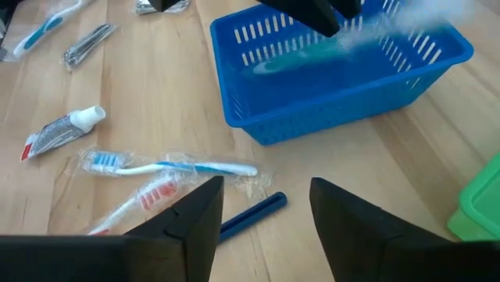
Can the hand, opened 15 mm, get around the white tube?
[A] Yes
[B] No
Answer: B
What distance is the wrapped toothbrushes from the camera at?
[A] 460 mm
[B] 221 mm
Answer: B
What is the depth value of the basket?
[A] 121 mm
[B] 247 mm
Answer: B
